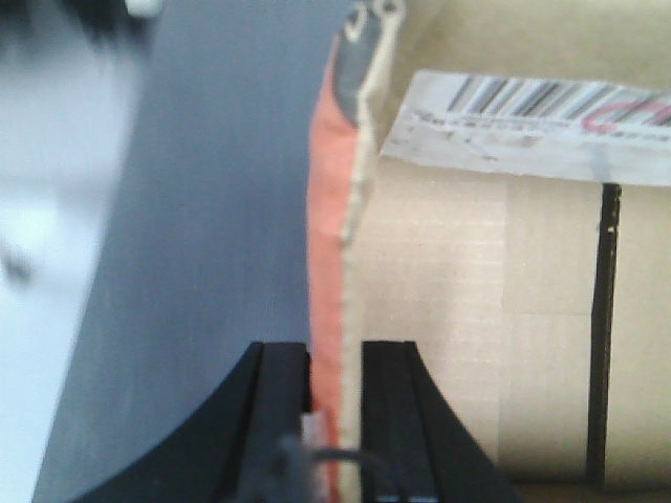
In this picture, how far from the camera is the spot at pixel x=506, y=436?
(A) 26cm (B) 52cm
A

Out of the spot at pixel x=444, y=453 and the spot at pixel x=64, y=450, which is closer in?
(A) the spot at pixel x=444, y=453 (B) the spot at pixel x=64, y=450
A

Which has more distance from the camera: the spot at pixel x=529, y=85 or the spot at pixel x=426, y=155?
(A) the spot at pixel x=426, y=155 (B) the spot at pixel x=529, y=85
A

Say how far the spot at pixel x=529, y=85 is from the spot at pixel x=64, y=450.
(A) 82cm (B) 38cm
B

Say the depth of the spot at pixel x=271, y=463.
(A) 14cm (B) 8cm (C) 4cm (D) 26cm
B

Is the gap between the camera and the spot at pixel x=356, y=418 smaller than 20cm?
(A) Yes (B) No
A

